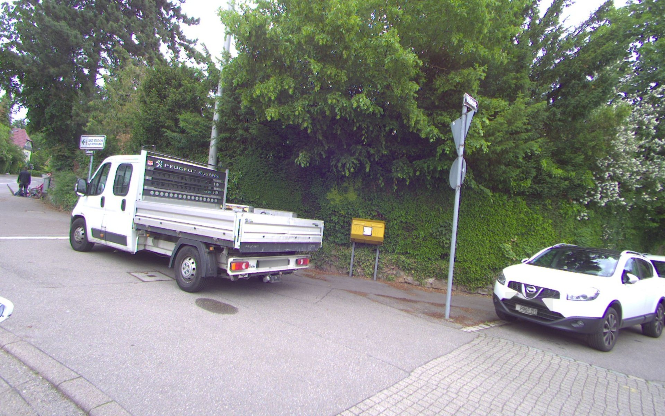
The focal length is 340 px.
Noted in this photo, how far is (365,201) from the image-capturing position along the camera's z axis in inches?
354

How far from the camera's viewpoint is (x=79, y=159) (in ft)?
49.9

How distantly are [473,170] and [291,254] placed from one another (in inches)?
199

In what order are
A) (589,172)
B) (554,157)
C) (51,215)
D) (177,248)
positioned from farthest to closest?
1. (51,215)
2. (554,157)
3. (589,172)
4. (177,248)

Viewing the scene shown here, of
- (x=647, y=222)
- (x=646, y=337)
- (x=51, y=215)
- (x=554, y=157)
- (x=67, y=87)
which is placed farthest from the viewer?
(x=67, y=87)

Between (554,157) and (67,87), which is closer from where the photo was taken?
(554,157)

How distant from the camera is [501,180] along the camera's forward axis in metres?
8.75

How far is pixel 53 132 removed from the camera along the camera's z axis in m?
16.5

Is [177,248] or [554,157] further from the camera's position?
[554,157]

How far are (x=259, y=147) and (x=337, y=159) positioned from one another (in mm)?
2736

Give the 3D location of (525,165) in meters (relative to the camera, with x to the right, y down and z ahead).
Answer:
(4.96, -1.30, 8.85)

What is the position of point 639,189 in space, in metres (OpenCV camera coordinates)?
(9.63, -0.83, 10.76)

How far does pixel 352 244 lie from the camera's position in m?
9.12

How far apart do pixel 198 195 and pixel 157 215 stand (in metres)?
1.69

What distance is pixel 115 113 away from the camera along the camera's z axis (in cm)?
1320

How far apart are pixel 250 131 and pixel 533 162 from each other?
7.27m

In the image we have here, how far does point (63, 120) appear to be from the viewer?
1598 cm

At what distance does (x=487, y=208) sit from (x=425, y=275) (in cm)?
232

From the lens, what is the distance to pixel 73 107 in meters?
17.4

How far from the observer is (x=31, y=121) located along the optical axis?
1655cm

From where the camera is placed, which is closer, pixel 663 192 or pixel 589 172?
pixel 589 172

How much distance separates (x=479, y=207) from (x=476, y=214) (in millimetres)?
190

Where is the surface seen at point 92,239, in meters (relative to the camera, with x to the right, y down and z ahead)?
(-5.15, 0.45, 7.28)
